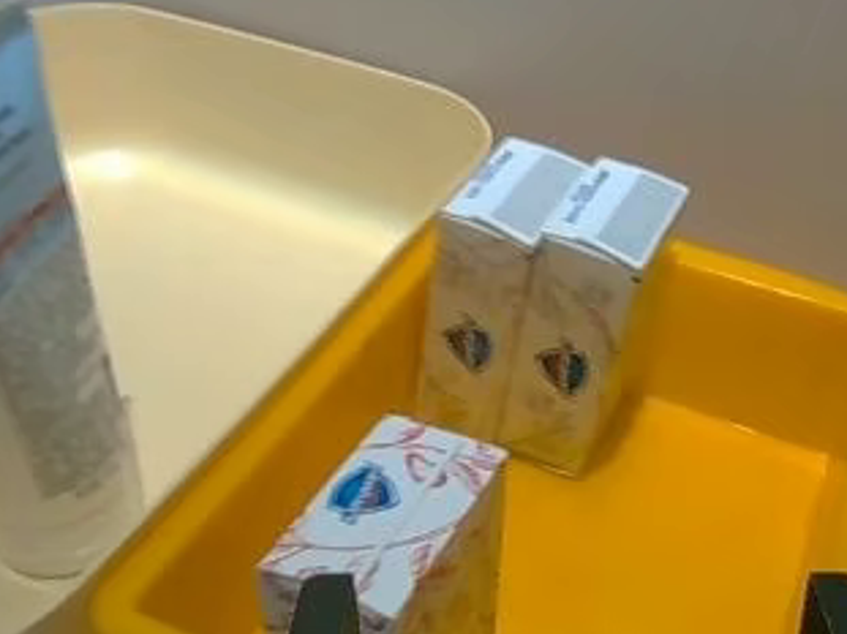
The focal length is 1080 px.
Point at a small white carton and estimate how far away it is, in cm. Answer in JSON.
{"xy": [586, 306], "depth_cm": 35.6}
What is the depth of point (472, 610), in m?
0.283
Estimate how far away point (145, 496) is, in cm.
38.7
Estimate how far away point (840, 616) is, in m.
0.159
